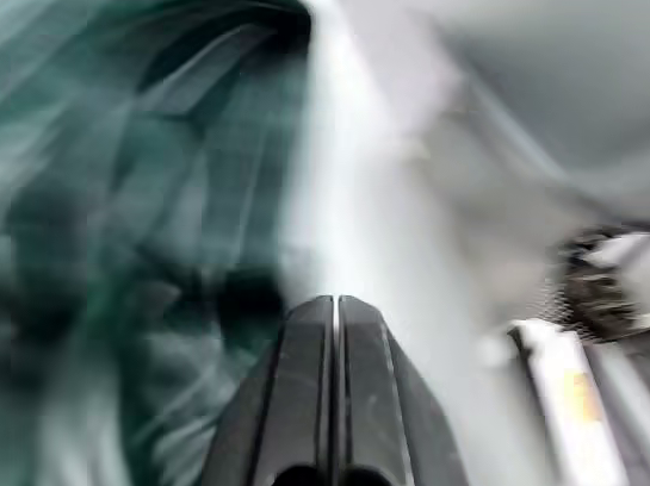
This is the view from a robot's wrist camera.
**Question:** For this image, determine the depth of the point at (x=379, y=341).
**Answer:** 6.6 centimetres, roughly.

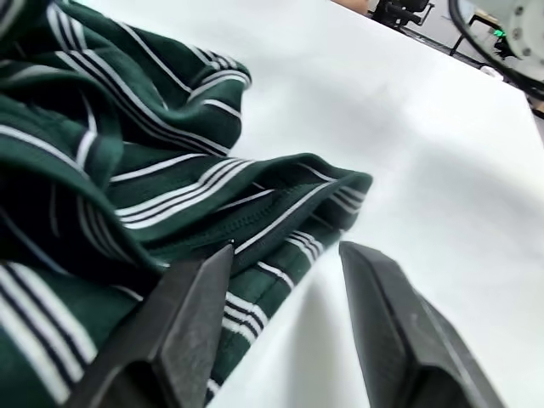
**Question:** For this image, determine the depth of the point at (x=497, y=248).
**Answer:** 15.6 centimetres, roughly.

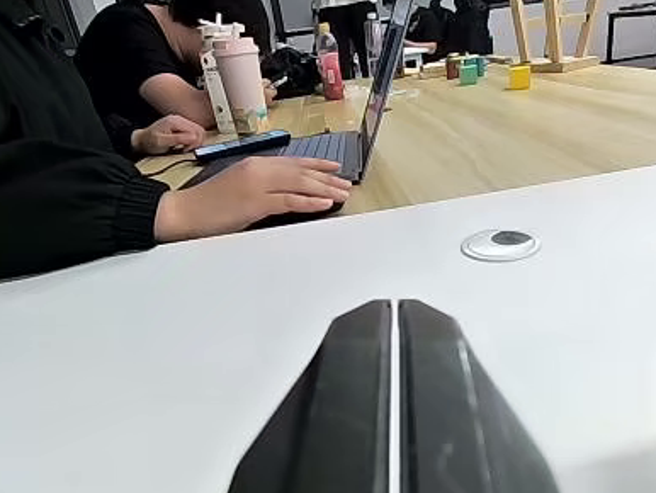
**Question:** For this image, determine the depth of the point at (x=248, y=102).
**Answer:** 93.3 centimetres, roughly.

